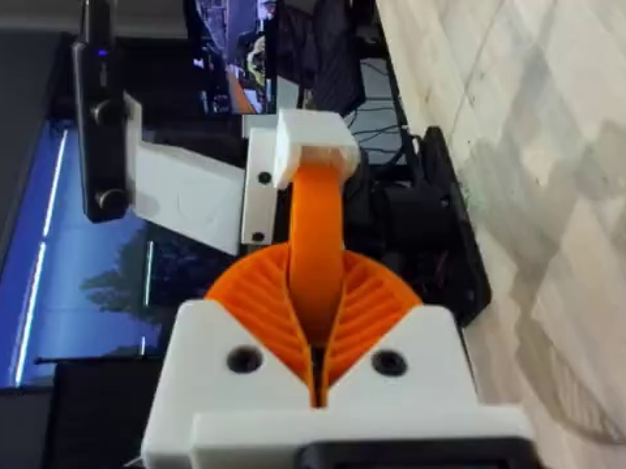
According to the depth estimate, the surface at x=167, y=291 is 251.8 cm from the camera.
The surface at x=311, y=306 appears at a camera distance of 15.1 cm.
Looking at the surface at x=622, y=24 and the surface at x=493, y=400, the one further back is the surface at x=493, y=400.
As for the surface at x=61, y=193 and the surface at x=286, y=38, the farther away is the surface at x=61, y=193.
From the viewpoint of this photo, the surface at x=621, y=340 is 25.9 cm away.
